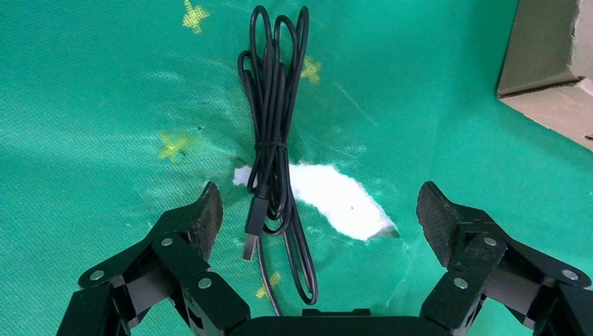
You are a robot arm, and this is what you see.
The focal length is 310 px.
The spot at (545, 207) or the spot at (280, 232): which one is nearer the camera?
the spot at (280, 232)
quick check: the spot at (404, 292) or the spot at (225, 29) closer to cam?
the spot at (225, 29)
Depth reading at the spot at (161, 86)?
about 14.1 cm
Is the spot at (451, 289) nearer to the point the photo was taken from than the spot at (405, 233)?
yes
